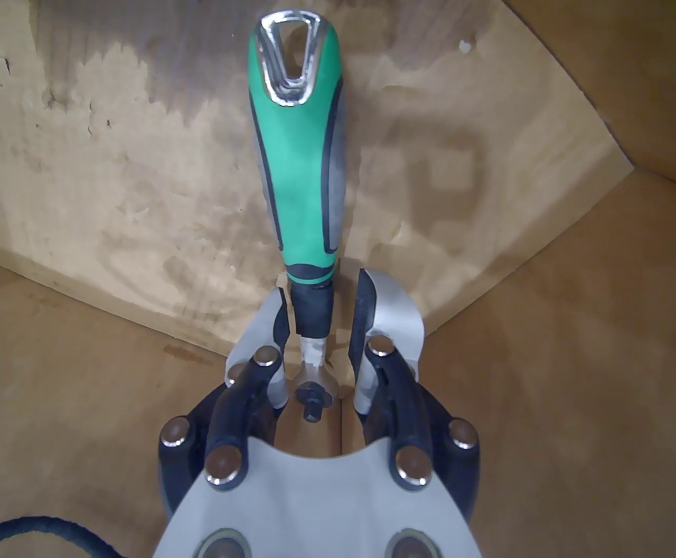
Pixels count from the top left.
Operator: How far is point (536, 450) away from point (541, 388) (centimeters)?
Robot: around 2.2 centimeters
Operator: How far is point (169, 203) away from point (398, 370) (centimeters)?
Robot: around 11.7 centimeters
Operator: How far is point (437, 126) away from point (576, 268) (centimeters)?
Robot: around 8.2 centimeters
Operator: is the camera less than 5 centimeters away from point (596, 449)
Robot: no
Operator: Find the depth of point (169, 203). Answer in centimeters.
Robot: around 11.3 centimeters
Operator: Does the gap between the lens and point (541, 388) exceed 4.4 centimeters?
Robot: yes
